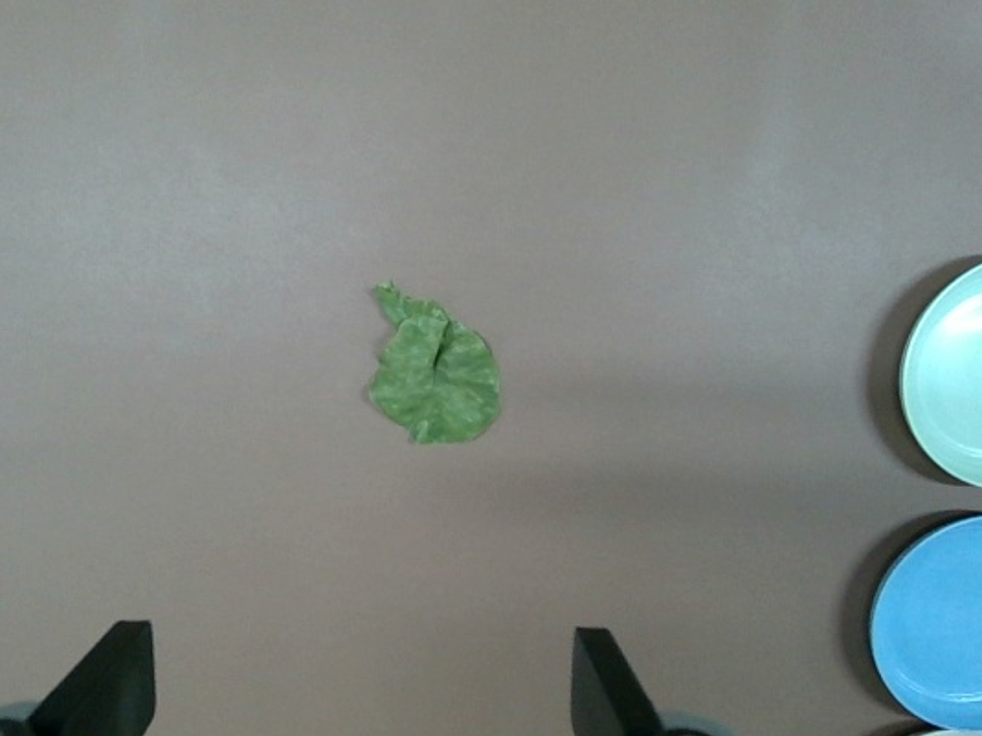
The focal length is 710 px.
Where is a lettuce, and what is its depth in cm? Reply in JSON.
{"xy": [435, 368], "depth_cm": 59.8}
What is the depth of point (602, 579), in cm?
62.7
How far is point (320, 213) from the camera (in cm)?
58.8
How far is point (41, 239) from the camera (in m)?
0.59
